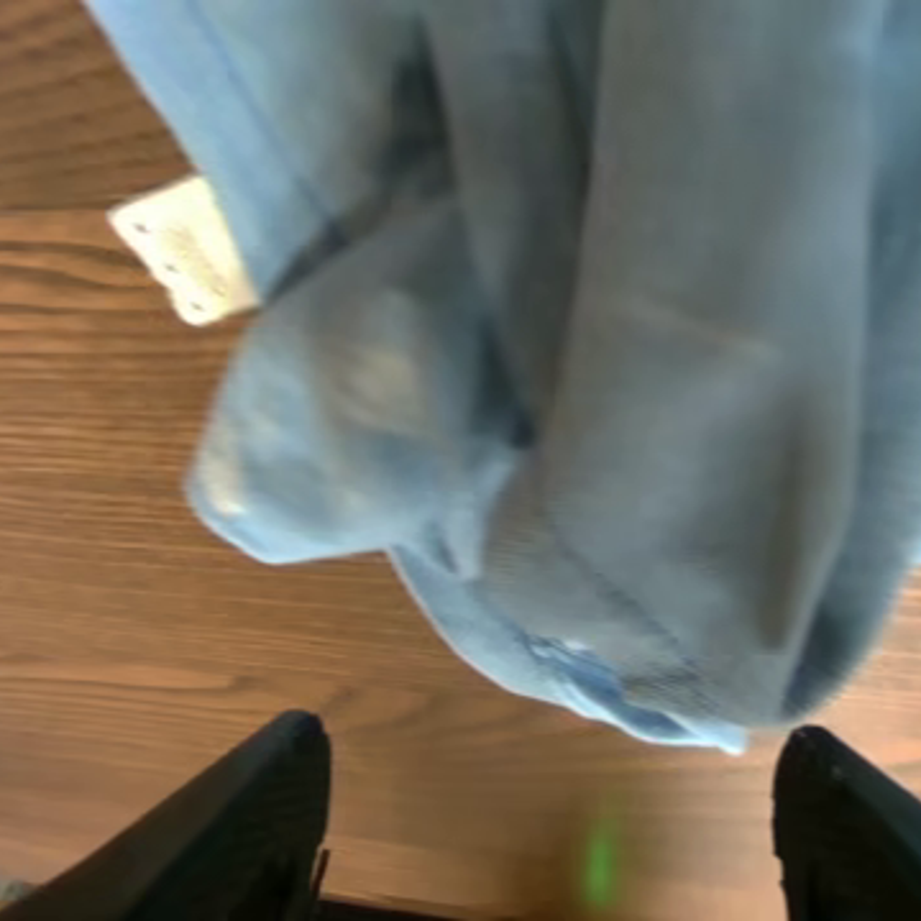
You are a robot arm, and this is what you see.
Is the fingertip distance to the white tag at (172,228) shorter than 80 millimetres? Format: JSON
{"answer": false}
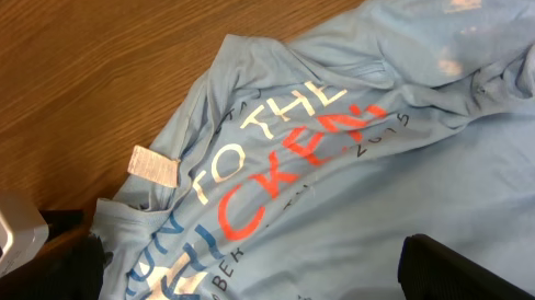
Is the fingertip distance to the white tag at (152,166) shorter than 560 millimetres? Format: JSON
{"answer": true}
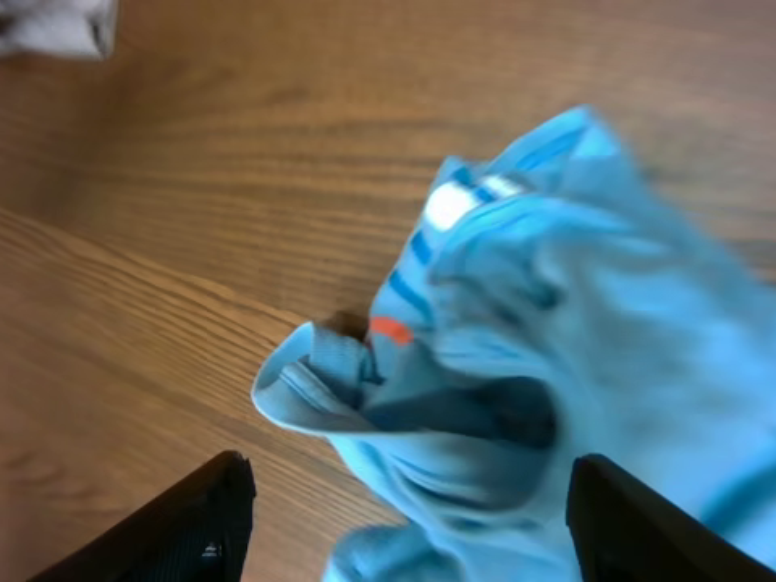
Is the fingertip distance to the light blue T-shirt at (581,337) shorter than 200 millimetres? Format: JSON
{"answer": true}
